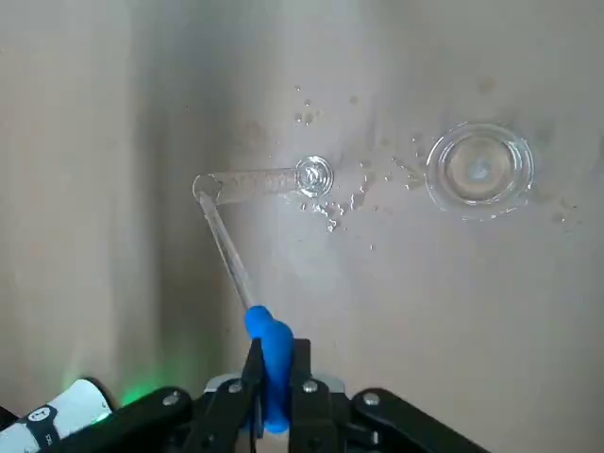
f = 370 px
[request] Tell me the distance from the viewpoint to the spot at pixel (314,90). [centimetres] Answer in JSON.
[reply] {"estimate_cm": 51.2}
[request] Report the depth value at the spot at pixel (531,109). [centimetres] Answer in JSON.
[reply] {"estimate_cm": 40.6}
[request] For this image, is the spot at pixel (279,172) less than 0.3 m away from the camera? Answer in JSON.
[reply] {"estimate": false}
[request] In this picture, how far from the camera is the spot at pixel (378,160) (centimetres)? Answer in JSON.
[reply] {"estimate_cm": 49.1}
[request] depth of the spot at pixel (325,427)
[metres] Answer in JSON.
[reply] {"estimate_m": 0.085}
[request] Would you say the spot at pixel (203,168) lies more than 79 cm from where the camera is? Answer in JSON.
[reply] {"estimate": false}
